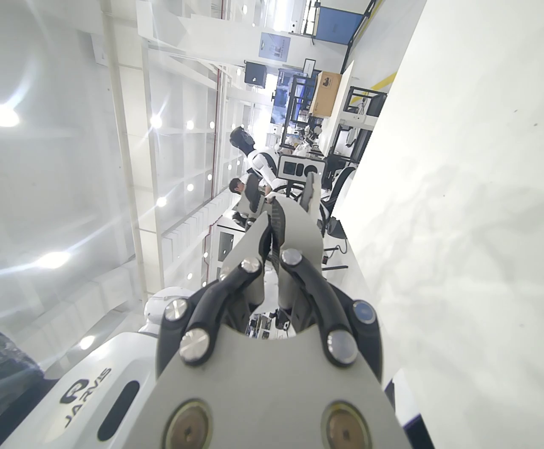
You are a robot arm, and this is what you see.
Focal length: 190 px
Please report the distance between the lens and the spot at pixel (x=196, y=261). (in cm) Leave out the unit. 537.8
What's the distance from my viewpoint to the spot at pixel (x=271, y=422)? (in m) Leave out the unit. 0.046
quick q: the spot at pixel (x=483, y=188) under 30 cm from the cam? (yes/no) Yes
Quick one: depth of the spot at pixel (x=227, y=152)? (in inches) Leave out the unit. 215.4
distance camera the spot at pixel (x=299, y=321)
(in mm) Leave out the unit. 84
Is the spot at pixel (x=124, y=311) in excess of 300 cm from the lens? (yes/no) Yes
